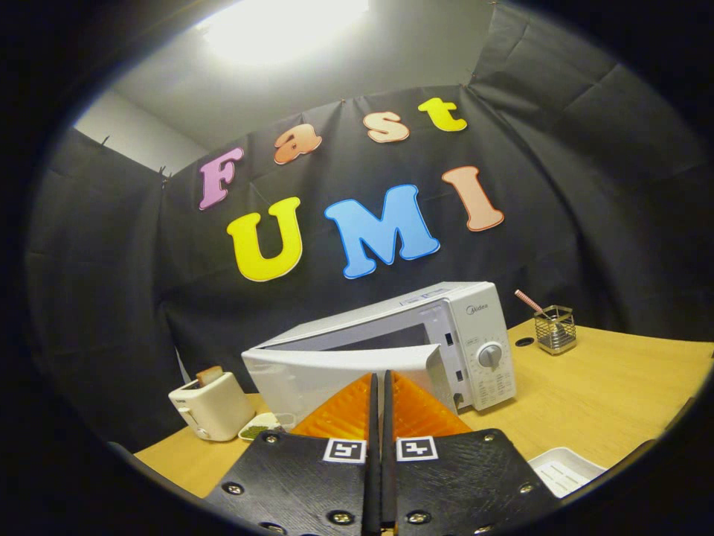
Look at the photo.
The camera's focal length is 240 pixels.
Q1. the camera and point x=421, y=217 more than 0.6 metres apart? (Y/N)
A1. Y

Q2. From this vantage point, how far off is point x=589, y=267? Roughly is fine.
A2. 0.54 metres

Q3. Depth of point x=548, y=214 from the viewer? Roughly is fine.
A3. 0.64 metres

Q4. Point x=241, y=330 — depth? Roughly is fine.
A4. 0.78 metres

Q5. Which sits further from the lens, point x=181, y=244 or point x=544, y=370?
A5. point x=181, y=244

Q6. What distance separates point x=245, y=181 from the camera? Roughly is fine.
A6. 0.87 metres

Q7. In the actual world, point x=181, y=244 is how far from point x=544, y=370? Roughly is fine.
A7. 1.31 metres

